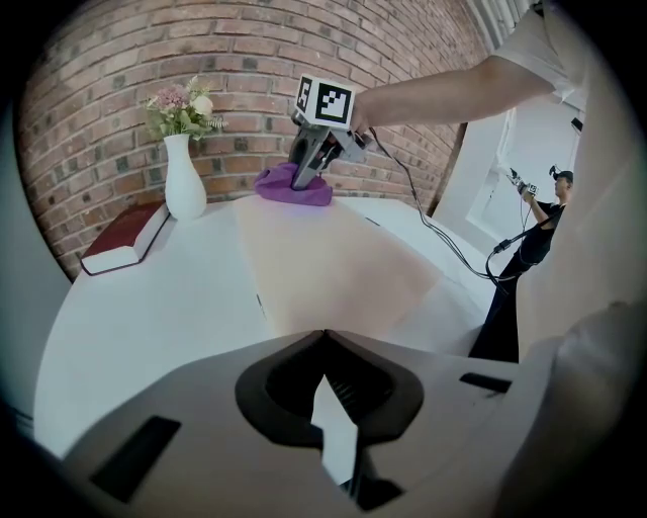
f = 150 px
Relative to the camera, the spot at pixel (215, 165) sits at a depth of 14.3 inches.
The camera depth at the spot at pixel (376, 173) is 26.4 inches.
Given the spot at pixel (366, 140) and the spot at pixel (247, 172), the farther one from the lens is the spot at pixel (247, 172).
Seen from the camera, the spot at pixel (276, 148) lies at a depth of 16.5 inches.
Looking through the camera, the spot at pixel (228, 184) is about 16.4 inches away.
Along the camera's viewing axis, the spot at pixel (365, 165) is 24.2 inches out.
